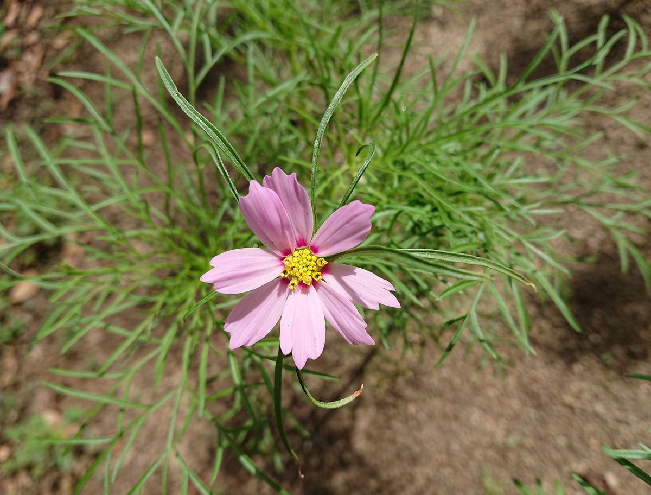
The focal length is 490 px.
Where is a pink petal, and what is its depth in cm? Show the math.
Pixel: (302, 325)
Edge pixels: (301, 368), (303, 284)
Apparent size = sqrt((303 - 301)**2 + (368 - 284)**2) = 84 px
Actual size ~ 2.5 cm
Distance = focal length * actual size / apparent size = 490 * 2.5 / 84 = 14.6 cm
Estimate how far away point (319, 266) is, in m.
0.152
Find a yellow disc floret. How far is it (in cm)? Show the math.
Pixel: (302, 267)
Edge pixels: (280, 274), (326, 261)
Apparent size = sqrt((326 - 280)**2 + (274 - 261)**2) = 48 px
Actual size ~ 1.5 cm
Distance = focal length * actual size / apparent size = 490 * 1.5 / 48 = 15.3 cm
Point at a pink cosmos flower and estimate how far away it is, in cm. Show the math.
Pixel: (297, 271)
Edge pixels: (263, 179), (322, 349)
Apparent size = sqrt((322 - 263)**2 + (349 - 179)**2) = 180 px
Actual size ~ 5.3 cm
Distance = focal length * actual size / apparent size = 490 * 5.3 / 180 = 14.4 cm
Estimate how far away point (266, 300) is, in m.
0.150
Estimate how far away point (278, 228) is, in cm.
14.4
